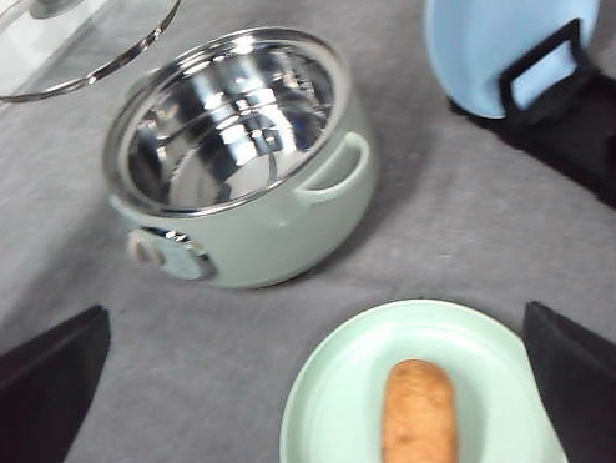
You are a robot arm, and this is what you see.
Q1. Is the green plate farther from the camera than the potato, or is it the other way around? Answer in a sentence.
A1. Between the potato and the green plate, the one that lies farther from the camera is the green plate.

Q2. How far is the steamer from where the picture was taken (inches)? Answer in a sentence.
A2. In camera coordinates, the steamer has a depth of 24.1 in.

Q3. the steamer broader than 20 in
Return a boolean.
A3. False

